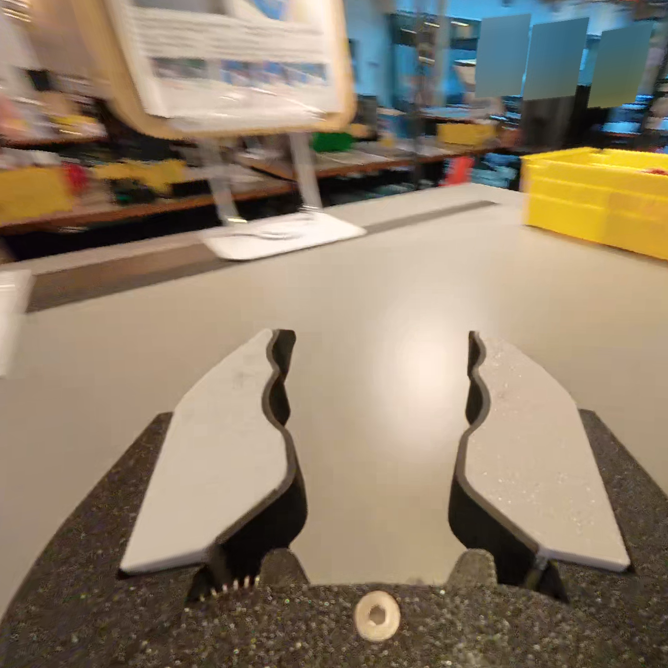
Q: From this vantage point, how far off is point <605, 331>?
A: 0.341 m or so.
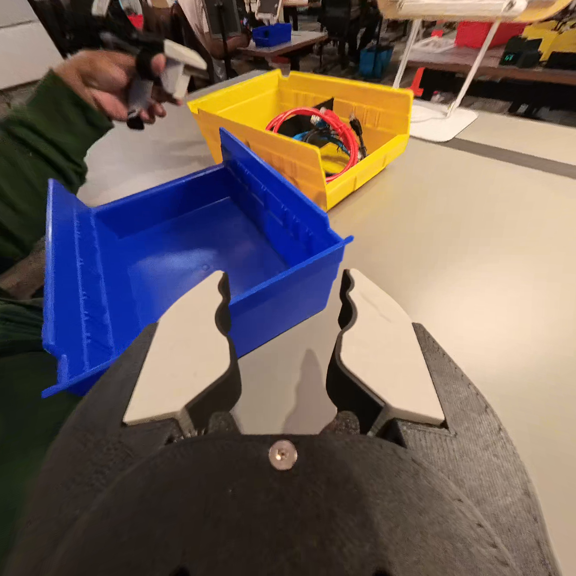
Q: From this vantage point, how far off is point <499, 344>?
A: 0.228 m or so.
